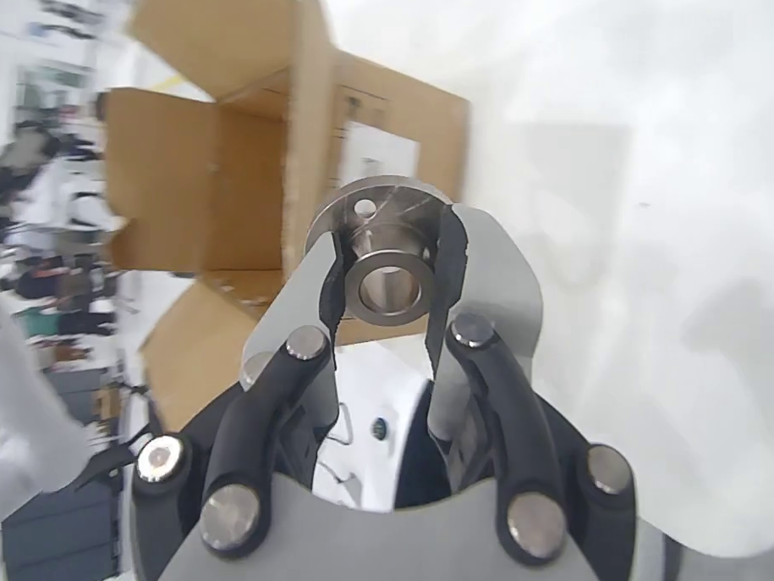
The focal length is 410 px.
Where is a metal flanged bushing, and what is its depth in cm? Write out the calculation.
Location: (384, 221)
Edge pixels: (360, 318), (386, 176)
Span in pixels = √((386 − 360)² + (318 − 176)²) = 144 px
Real span ≈ 4.6 cm
Distance from the camera = focal length × real span / span in pixels = 410 × 4.6 / 144 = 13.1 cm
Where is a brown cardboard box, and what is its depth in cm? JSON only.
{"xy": [218, 190], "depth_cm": 54.8}
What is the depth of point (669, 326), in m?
0.262
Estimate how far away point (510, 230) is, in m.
0.364
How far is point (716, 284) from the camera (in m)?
0.242
